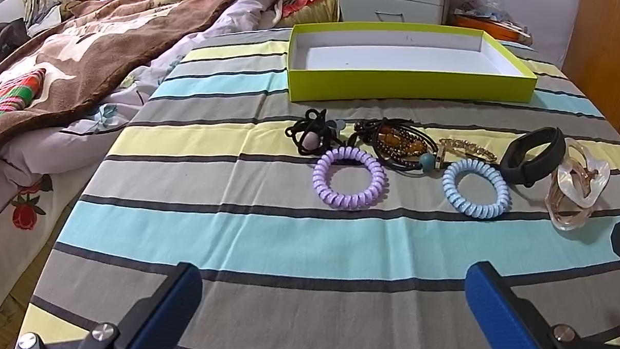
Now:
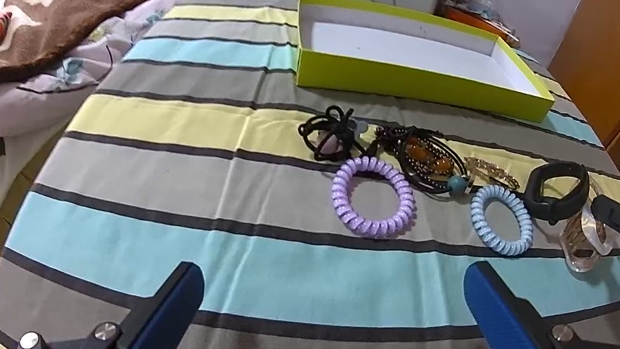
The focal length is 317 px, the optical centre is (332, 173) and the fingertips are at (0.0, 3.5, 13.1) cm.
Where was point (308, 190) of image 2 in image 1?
[294, 178]
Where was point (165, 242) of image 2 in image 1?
[181, 225]
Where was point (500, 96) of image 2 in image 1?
[480, 83]
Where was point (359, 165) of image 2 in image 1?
[336, 154]
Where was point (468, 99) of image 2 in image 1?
[447, 90]
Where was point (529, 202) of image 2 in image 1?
[503, 169]
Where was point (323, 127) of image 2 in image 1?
[305, 128]
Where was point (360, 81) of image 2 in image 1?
[345, 90]
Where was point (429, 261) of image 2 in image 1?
[397, 226]
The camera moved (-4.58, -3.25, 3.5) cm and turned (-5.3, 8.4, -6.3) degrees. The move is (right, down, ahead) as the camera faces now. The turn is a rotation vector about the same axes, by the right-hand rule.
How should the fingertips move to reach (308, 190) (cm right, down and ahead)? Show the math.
Match in image 1: (294, 178)
Lens distortion: small
With the camera's turn undone = (294, 178) rotated by (5.3, -8.4, 6.3) degrees = (247, 141)
Disparity in x = 247 − 308 = -61 px
Pixels from centre = 247 − 332 = -85 px
Depth = (focal length × move right − pixels from centre × move ahead) / disparity = (317 × (-4.58) − (-85) × 3.5) / (-61) = (-1451.86 − (-297.5)) / (-61) = -1154.36 / (-61) = 18.9 cm
Right of the camera = (x − centre x) × depth / focal length = (308 − 332) × 18.9 / 317 = -1.4 cm
Down from the camera = (y − centre y) × depth / focal length = (190 − 173) × 18.9 / 317 = 1.0 cm
Offset = (right, down, depth) − fingertips = (-1.4, 1.0, 18.9) − (0.0, 3.5, 13.1) = (-1.4, -2.5, 5.8) cm
Between the fingers? no
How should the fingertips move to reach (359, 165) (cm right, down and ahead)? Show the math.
Match in image 1: (336, 154)
Lens distortion: small
With the camera's turn undone = (336, 154) rotated by (5.3, -8.4, 6.3) degrees = (293, 122)
Disparity in x = 293 − 359 = -66 px
Pixels from centre = 293 − 332 = -39 px
Depth = (focal length × move right − pixels from centre × move ahead) / disparity = (317 × (-4.58) − (-39) × 3.5) / (-66) = (-1451.86 − (-136.5)) / (-66) = -1315.36 / (-66) = 19.9 cm
Right of the camera = (x − centre x) × depth / focal length = (359 − 332) × 19.9 / 317 = 1.7 cm
Down from the camera = (y − centre y) × depth / focal length = (165 − 173) × 19.9 / 317 = -0.5 cm
Offset = (right, down, depth) − fingertips = (1.7, -0.5, 19.9) − (0.0, 3.5, 13.1) = (1.7, -4.0, 6.8) cm
Between the fingers? no
